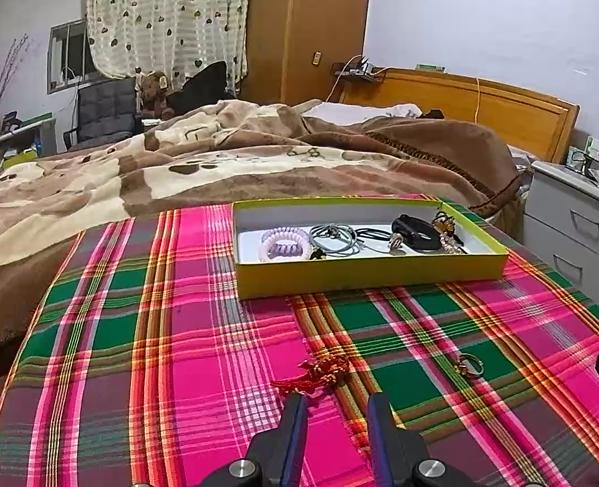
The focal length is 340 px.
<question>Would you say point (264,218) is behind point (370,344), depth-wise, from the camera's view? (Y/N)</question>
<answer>Y</answer>
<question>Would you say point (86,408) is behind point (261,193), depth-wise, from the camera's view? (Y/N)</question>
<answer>N</answer>
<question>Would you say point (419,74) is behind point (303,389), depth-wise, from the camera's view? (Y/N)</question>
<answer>Y</answer>
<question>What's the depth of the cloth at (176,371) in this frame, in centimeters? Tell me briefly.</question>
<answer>Looks like 20.6 cm.</answer>
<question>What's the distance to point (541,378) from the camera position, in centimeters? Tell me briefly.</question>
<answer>The depth is 19.9 cm.</answer>
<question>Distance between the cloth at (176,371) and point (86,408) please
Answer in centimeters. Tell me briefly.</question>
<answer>I'd say 6.9 cm.</answer>
